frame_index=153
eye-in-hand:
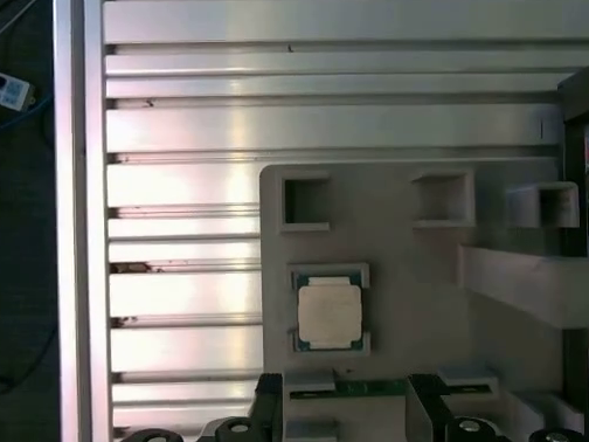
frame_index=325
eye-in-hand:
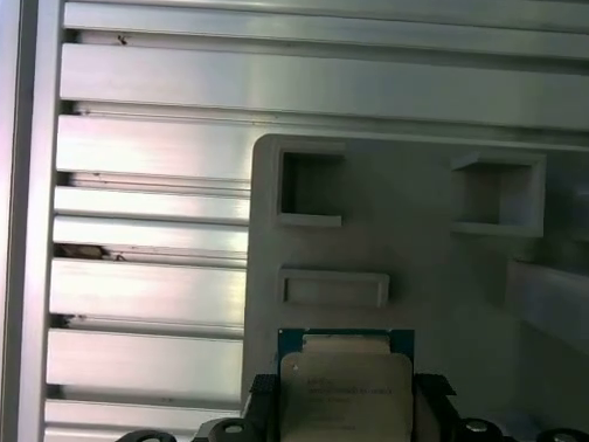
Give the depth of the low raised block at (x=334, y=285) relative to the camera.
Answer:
0.239 meters.
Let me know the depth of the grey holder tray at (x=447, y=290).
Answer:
0.247 meters.
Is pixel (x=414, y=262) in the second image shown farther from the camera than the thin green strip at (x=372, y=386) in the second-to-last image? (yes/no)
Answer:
No.
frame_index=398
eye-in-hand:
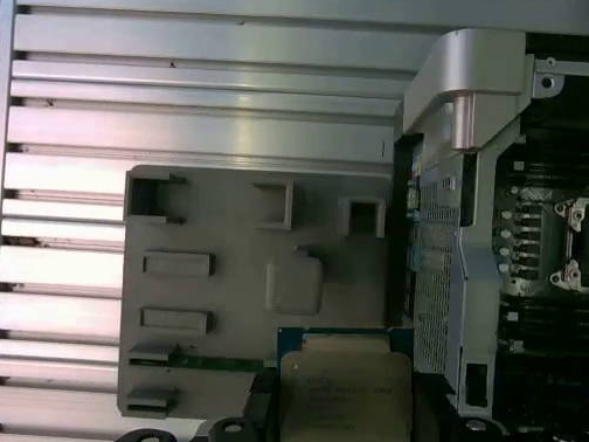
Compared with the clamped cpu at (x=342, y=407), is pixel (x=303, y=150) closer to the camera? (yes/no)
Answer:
No.
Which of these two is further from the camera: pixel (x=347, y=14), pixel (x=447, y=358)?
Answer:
Pixel (x=347, y=14).
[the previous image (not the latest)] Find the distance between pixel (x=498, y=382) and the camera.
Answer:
0.248 meters.
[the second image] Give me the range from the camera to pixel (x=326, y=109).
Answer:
0.254 meters.
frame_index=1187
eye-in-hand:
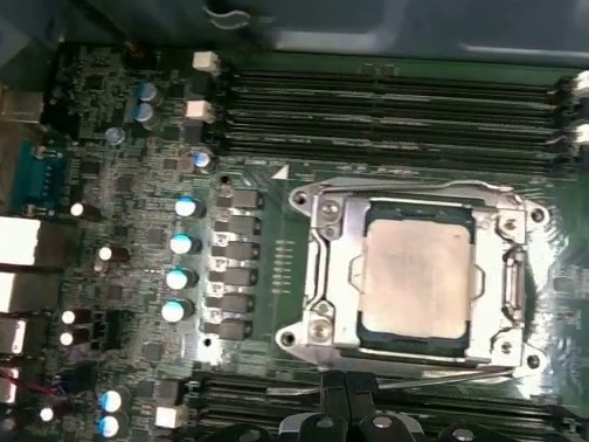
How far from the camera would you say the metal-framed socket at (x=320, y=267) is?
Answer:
0.183 meters.
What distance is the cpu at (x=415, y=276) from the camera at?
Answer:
0.175 meters.
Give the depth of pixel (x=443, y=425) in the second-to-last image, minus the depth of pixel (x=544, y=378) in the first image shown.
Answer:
-0.208 meters.
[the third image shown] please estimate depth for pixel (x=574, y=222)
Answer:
0.353 meters.
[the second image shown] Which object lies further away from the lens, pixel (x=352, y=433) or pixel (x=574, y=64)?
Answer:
Pixel (x=574, y=64).
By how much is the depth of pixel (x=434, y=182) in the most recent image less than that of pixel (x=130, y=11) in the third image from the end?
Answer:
0.074 meters.
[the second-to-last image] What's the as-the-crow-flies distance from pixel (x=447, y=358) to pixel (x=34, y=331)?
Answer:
0.344 meters.
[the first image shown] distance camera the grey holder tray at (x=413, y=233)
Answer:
0.328 meters.
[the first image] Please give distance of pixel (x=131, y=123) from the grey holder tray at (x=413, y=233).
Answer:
0.218 meters.
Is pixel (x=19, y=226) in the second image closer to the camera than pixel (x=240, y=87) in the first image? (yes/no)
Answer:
Yes.
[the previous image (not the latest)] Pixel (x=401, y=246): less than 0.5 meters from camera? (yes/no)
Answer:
Yes.
